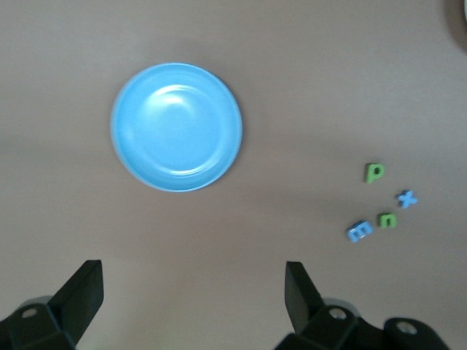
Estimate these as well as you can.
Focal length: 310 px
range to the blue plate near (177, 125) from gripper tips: 35.6 centimeters
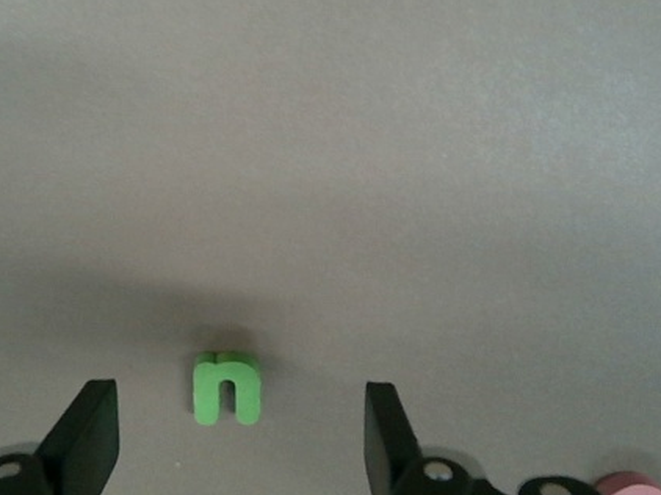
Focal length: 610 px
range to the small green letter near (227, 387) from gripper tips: 5.4 centimeters
